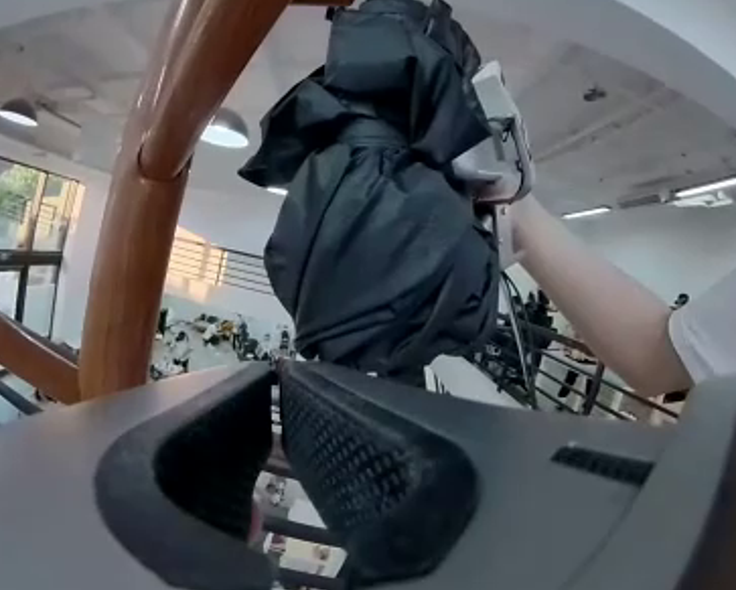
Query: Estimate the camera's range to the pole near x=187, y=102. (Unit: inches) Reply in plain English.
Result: The pole near x=187, y=102 lies at roughly 2.5 inches from the camera.
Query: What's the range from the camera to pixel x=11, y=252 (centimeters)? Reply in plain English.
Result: In camera coordinates, pixel x=11, y=252 has a depth of 305.4 centimeters.
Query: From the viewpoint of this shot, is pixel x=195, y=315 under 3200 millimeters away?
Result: No.
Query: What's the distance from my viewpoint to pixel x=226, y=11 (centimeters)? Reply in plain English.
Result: The camera sees pixel x=226, y=11 at a depth of 4.3 centimeters.
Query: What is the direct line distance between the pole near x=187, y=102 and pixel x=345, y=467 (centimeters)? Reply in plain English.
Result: distance from the pole near x=187, y=102 to pixel x=345, y=467 is roughly 11.3 centimeters
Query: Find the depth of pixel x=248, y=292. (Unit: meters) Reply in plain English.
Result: In this image, the depth of pixel x=248, y=292 is roughly 5.943 meters.
